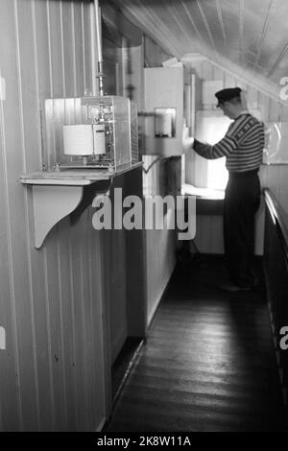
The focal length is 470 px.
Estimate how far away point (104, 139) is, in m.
1.555
